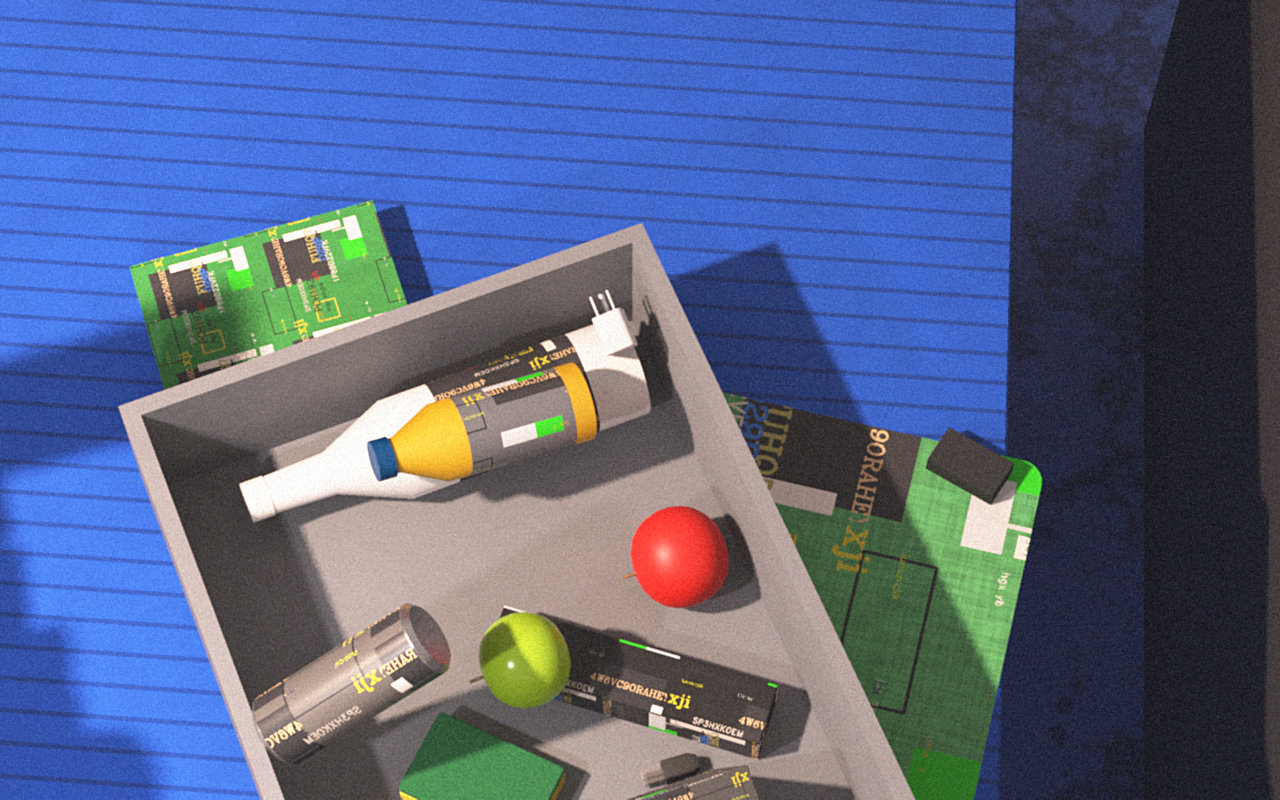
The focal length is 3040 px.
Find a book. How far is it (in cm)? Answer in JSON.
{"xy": [265, 291], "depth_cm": 229.3}
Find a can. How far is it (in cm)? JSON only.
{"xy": [351, 684], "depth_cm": 200.4}
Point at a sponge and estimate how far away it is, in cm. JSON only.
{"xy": [477, 767], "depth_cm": 212.1}
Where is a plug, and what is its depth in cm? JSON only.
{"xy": [613, 327], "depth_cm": 218.5}
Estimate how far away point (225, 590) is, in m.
2.21
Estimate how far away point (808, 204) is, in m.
2.37
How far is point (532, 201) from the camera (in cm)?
236.6
